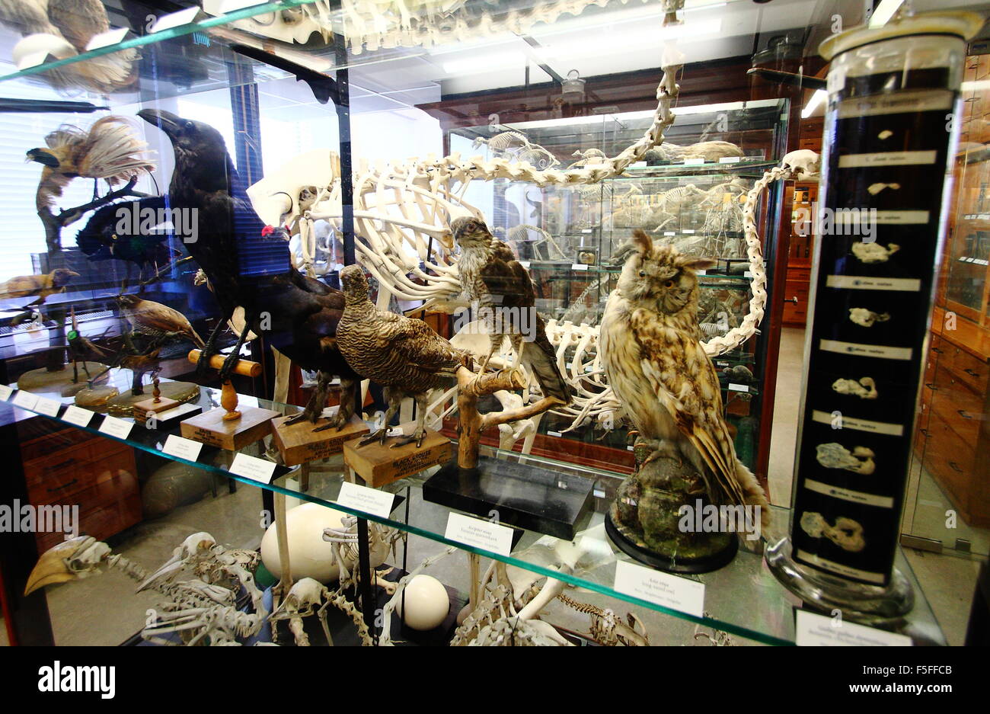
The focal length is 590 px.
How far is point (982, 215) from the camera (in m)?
0.870
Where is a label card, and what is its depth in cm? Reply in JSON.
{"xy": [841, 633], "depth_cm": 53.2}
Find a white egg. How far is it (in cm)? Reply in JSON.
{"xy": [310, 545], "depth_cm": 123.1}
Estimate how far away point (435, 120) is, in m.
1.480
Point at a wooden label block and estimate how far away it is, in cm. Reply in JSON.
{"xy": [396, 458], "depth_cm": 79.4}
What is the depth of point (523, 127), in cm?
147.7
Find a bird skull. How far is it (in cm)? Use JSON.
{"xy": [68, 562], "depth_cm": 110.9}
